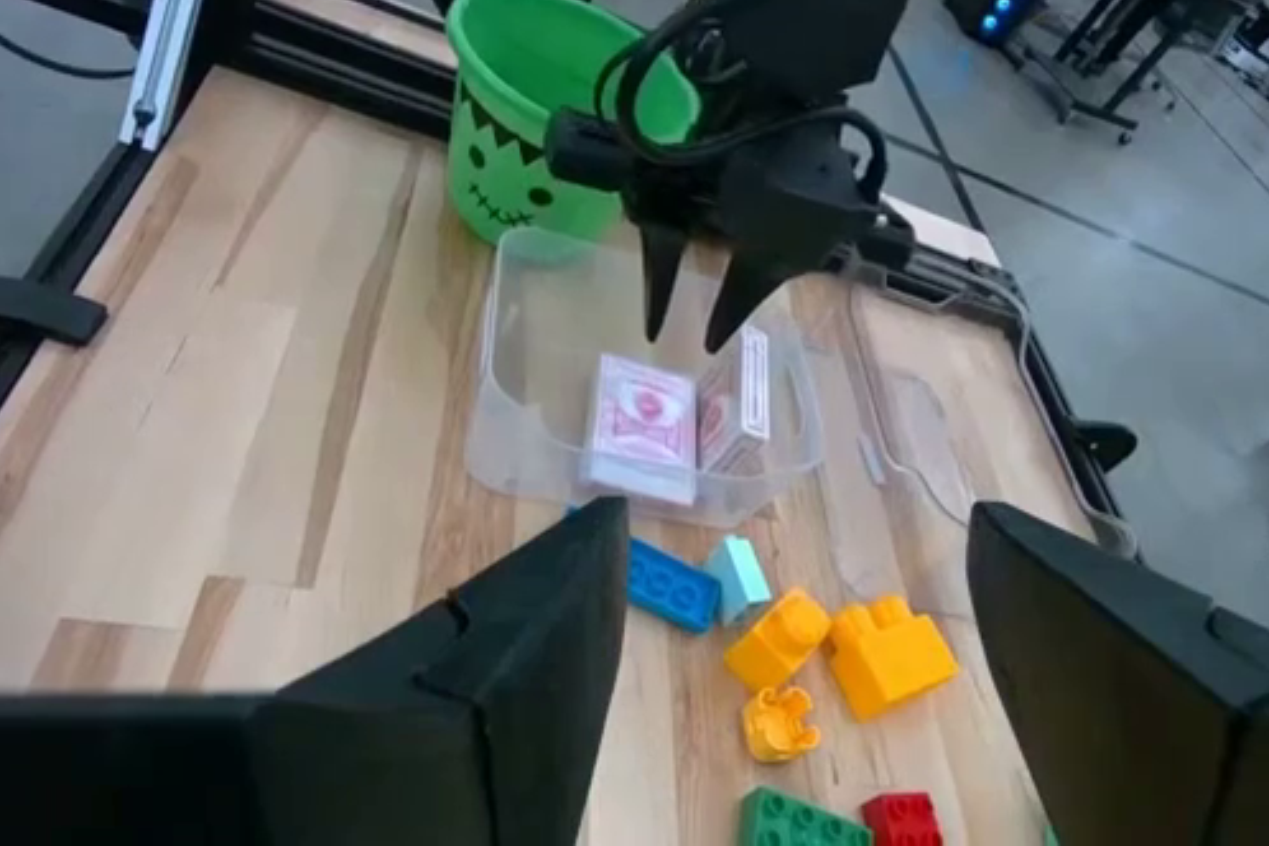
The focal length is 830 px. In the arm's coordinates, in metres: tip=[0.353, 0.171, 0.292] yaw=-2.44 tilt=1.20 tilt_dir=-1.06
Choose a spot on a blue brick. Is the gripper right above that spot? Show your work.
Blue brick: at (668, 587)
Spot straight below the gripper: below the image
Gap right in the image ≈ 0.096 m
Gap up in the image ≈ 0.186 m
Image right, in the arm's axes = (cos(yaw), sin(yaw)) = (cos(-2.44), sin(-2.44)) = (-0.764, -0.645)
Image up, in the arm's axes = (-sin(yaw), cos(yaw)) = (0.645, -0.764)
Move = gap right * image right + gap up * image up = 0.096 * (-0.764, -0.645) + 0.186 * (0.645, -0.764) = (0.047, -0.204) m
New position = tip + move = (0.353, 0.171) + (0.047, -0.204) = (0.400, -0.033) m
Length of the move = sqrt(0.047^2 + (-0.204)^2) = 0.209 m
Lined up (within 0.02 m)? 0.209 >= 0.02, so no
